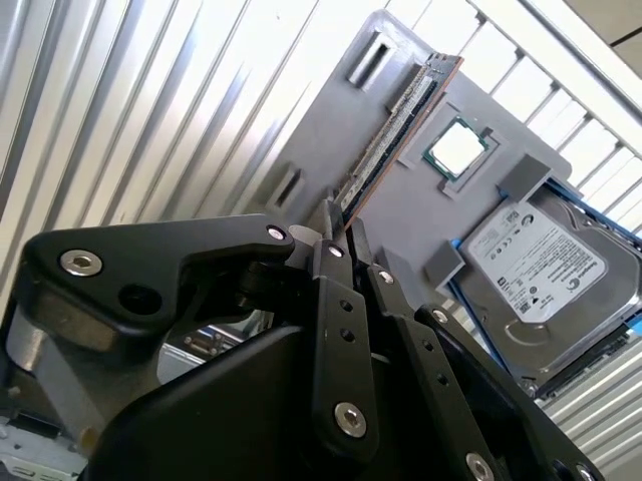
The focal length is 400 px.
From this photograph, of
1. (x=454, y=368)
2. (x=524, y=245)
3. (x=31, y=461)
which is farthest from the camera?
(x=524, y=245)

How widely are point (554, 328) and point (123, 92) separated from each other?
13.03 inches

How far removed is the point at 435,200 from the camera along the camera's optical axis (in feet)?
1.08

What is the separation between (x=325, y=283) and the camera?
0.317ft

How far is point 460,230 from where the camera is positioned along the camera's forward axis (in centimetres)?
34.2

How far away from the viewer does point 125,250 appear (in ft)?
0.24

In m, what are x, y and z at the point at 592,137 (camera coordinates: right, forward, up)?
(0.218, 0.315, 0.082)

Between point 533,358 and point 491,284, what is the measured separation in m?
0.07

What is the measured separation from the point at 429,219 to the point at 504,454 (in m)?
0.26

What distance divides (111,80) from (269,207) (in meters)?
0.15

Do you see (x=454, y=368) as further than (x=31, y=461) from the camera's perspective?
No

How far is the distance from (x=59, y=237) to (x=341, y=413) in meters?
0.06

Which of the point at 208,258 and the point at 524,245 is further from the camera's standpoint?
the point at 524,245

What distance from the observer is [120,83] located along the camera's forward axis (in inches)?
11.32

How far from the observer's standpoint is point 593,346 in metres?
0.22

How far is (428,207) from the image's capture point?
1.086 feet

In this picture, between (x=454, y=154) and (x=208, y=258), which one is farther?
(x=454, y=154)

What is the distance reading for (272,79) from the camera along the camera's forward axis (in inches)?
11.33

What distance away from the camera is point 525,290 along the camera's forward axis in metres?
0.26

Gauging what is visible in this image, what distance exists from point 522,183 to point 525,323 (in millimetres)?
108

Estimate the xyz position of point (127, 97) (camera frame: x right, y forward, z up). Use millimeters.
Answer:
(-142, 292, 105)

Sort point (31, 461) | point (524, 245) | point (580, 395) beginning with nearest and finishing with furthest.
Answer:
point (31, 461), point (524, 245), point (580, 395)

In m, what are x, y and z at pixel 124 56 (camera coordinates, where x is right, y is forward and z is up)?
(-0.139, 0.279, 0.130)
